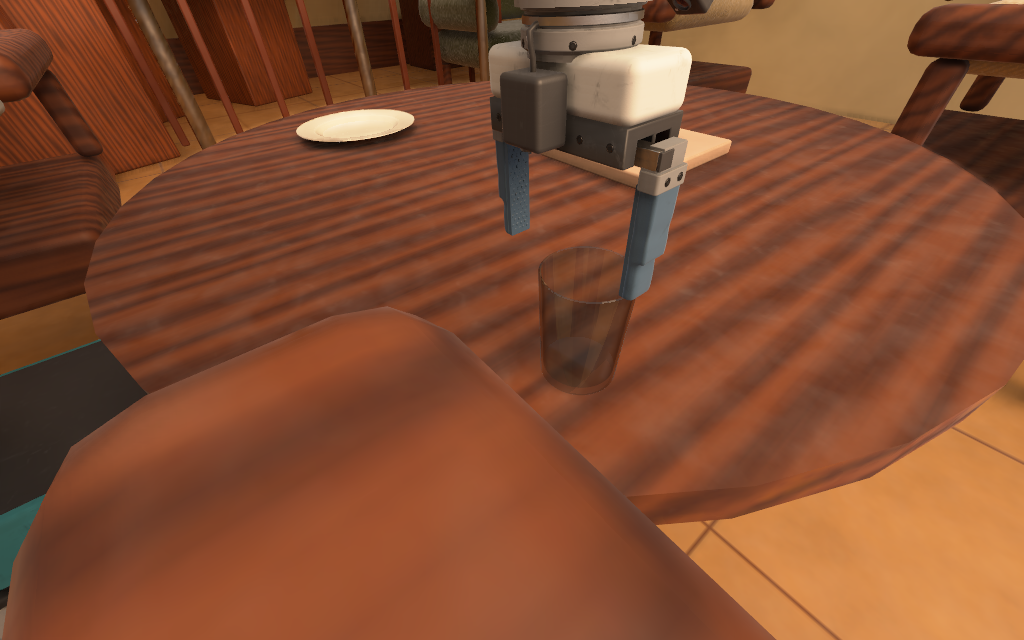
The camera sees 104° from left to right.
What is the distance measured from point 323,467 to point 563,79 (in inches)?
8.06

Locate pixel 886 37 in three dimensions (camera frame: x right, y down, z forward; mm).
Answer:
(2270, -1712, 2416)

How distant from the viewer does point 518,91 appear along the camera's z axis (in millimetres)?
203

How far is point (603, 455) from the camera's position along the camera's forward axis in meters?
0.28

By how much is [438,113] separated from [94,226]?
0.80m

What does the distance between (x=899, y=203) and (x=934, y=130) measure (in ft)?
3.02

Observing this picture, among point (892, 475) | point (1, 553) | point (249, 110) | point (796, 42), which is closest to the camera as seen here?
point (1, 553)

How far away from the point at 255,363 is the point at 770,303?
455 mm

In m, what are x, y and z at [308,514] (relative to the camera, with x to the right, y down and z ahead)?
(-0.031, 0.030, 0.060)

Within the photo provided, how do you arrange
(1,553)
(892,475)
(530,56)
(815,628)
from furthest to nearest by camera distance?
(892,475)
(815,628)
(1,553)
(530,56)

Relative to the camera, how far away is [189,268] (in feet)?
1.62

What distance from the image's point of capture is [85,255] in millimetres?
832

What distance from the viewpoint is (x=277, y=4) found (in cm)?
333.9

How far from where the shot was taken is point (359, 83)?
4.13 m

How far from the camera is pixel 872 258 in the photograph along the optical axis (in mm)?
466

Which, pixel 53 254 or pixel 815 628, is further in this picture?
pixel 53 254

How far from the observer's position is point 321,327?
98 mm

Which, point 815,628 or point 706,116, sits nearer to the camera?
point 815,628

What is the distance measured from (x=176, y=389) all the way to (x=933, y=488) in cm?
117.5

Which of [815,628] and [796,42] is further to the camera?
[796,42]

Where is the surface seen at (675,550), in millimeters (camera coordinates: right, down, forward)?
(28, 39, 67)

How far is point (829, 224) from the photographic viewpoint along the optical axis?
0.53 metres

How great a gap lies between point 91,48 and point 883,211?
128.50 inches
